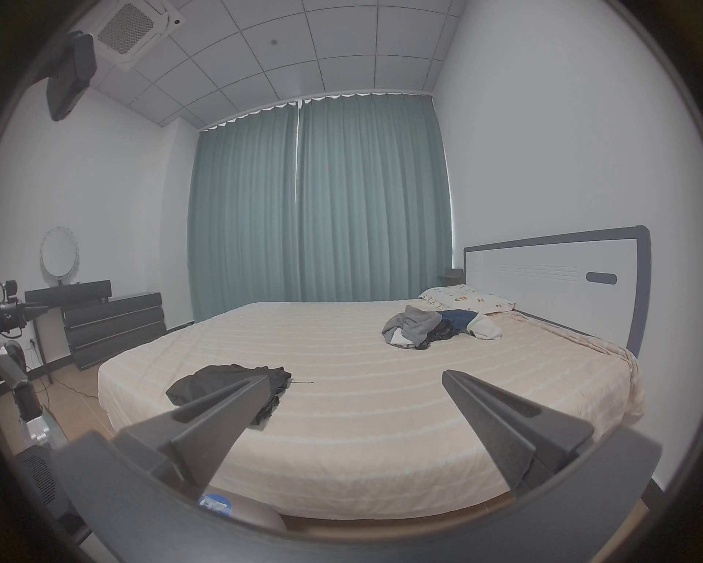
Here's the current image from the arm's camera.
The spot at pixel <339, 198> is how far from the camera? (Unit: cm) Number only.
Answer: 191.5
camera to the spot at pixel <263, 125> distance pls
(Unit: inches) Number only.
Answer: 73.8
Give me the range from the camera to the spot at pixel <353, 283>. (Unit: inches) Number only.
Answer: 78.1
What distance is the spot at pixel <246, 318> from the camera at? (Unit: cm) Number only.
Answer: 116.4
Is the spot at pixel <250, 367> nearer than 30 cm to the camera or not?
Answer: No.
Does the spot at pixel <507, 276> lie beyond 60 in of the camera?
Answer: No.
